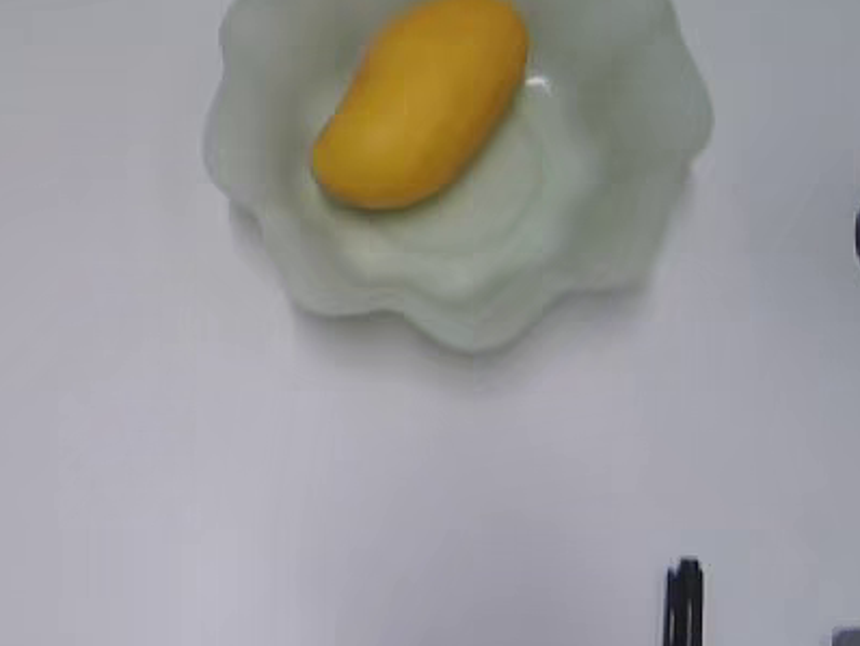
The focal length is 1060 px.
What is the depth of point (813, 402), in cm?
46.3
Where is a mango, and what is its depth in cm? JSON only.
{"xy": [437, 78], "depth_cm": 44.6}
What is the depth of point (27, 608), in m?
0.446
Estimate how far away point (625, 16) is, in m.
0.458
